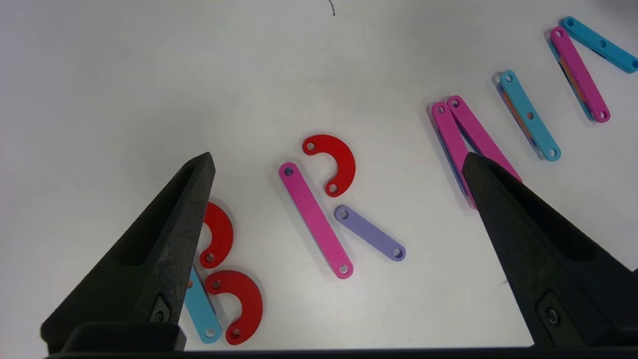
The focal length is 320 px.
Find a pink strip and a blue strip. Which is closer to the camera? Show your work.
Pink strip: at (326, 240), depth ≈ 32.5 cm
Blue strip: at (510, 84), depth ≈ 37.4 cm
Compare the depths: 32.5 < 37.4
Answer: pink strip
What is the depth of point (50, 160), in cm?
31.4
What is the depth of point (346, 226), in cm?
33.7
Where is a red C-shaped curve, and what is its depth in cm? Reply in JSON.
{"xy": [320, 143], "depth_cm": 34.5}
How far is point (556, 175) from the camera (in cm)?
37.9
